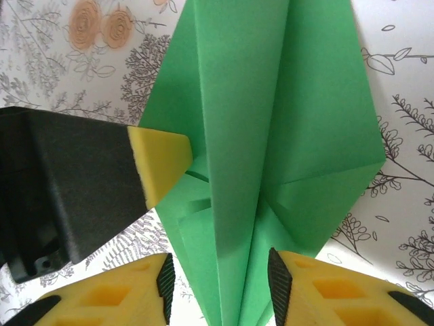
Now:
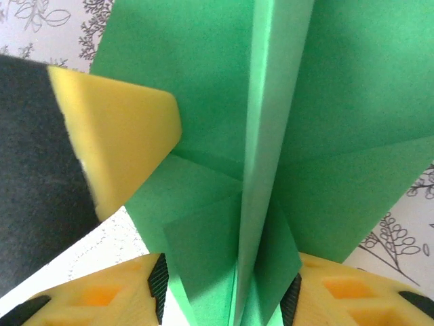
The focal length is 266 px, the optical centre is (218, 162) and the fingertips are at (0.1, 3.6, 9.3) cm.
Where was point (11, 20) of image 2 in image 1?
[71, 73]
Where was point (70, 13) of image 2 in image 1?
[115, 68]
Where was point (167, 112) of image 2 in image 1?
[184, 148]
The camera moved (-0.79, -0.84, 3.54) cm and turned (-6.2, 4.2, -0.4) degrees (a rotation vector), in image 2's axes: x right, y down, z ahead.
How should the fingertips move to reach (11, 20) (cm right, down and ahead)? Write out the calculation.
Match in image 1: (71, 73)
Lens distortion: small
With the camera's turn undone = (71, 73) rotated by (6.2, -4.2, 0.4) degrees = (38, 33)
Parallax in x = 38 - 11 = 27 px
Pixels from centre = 38 - 218 = -180 px
Depth = (focal length * move right - pixels from centre * move ahead) / parallax = (266 * (-0.79) - (-180) * 3.54) / 27 = (-210.14 - (-637.2)) / 27 = 427.06 / 27 = 15.8 cm
Right of the camera: about -12.5 cm
Down from the camera: about -8.6 cm
Offset = (right, down, depth) - fingertips = (-12.5, -8.6, 15.8) - (0.1, 3.6, 9.3) = (-12.6, -12.2, 6.5) cm
If I closed now, would that point be between the fingertips? no
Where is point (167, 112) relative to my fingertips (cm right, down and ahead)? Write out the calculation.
Match in image 1: (184, 148)
Lens distortion: small
With the camera's turn undone = (184, 148) rotated by (6.2, -4.2, 0.4) degrees = (164, 118)
Parallax in y = 118 - 112 = 6 px, too small to triangulate
Estimated depth: about 8.1 cm
Right of the camera = (x - centre x) * depth / focal length = (167 - 218) * 8.1 / 266 = -1.6 cm
Down from the camera = (y - centre y) * depth / focal length = (112 - 162) * 8.1 / 266 = -1.5 cm
Offset = (right, down, depth) - fingertips = (-1.6, -1.5, 8.1) - (0.1, 3.6, 9.3) = (-1.7, -5.1, -1.2) cm
If I closed now, would that point be between the fingertips? no
